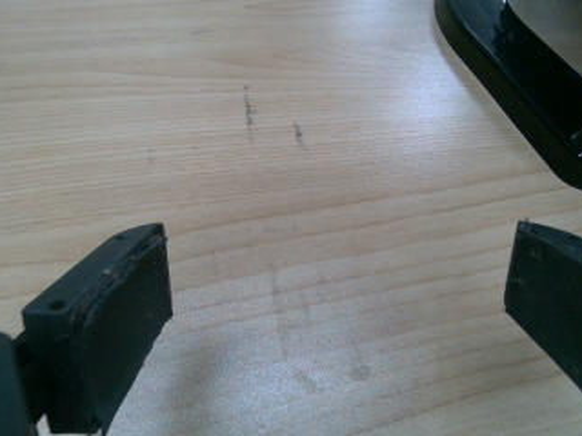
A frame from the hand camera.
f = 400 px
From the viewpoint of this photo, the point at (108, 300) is sixty-eight millimetres away.
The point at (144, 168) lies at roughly one hundred sixty-two millimetres from the camera.
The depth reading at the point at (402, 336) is one hundred twenty-two millimetres.
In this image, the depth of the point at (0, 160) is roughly one hundred sixty-two millimetres.
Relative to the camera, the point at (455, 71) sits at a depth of two hundred nine millimetres.
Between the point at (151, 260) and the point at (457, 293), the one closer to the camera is the point at (151, 260).
